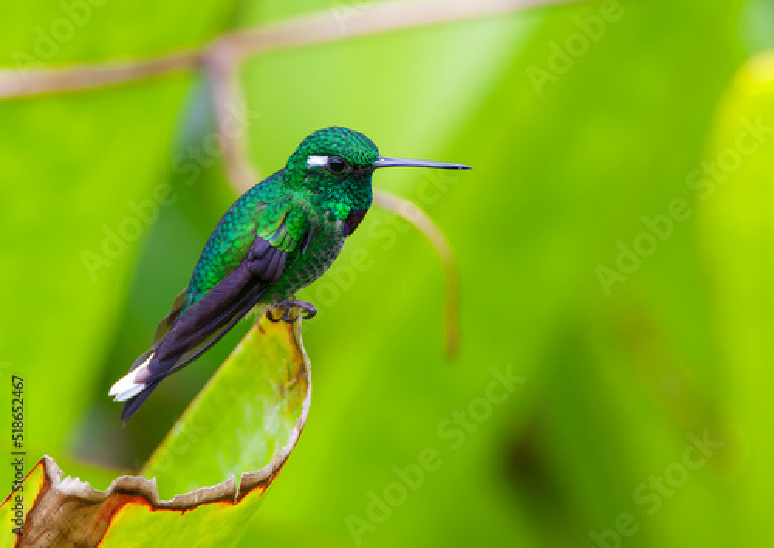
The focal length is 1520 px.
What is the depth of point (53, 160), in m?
0.410
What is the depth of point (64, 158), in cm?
41.2
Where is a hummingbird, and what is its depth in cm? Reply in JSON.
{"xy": [265, 251], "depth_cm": 30.1}
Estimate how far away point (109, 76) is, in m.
0.414
